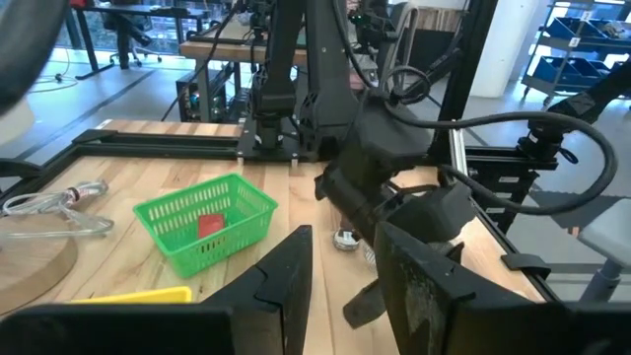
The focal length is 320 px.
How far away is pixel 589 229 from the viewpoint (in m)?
0.620

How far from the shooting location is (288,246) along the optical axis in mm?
86

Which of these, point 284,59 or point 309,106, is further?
point 284,59

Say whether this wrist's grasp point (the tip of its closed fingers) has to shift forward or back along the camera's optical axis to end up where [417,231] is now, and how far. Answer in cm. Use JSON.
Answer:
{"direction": "forward", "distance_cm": 17.0}

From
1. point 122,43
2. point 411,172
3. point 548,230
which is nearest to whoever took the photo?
point 411,172

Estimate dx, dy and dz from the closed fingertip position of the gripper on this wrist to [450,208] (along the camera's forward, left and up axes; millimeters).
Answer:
(155, -100, -4)

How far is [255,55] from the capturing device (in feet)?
5.615

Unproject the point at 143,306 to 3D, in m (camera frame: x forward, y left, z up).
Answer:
(0.035, 0.019, -0.014)

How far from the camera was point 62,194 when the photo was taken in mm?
455

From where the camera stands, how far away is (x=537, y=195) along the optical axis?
214.0 centimetres

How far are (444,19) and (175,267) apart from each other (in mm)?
3832

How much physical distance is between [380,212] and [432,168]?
426 mm

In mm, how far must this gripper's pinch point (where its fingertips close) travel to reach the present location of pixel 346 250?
347

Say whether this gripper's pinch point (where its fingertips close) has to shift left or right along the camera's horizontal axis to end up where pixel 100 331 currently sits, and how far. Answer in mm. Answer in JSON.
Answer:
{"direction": "left", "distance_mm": 34}

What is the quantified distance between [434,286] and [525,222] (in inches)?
87.68

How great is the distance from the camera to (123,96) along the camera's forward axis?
3.294 metres

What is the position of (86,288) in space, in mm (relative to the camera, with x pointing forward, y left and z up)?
(360, 264, -123)

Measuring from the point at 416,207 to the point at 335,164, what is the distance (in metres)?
0.090

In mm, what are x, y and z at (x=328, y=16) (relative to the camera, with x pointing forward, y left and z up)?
(341, -12, 176)

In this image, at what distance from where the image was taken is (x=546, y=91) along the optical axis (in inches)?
145.18

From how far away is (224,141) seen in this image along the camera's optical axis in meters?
0.681

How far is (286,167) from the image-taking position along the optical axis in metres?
0.639

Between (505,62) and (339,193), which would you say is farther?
(505,62)

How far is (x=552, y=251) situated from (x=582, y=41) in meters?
3.131

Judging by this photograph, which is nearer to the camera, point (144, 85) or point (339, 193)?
point (339, 193)

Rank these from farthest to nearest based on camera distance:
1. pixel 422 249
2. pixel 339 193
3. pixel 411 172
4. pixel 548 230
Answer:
1. pixel 548 230
2. pixel 411 172
3. pixel 339 193
4. pixel 422 249

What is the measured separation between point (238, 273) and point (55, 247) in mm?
211
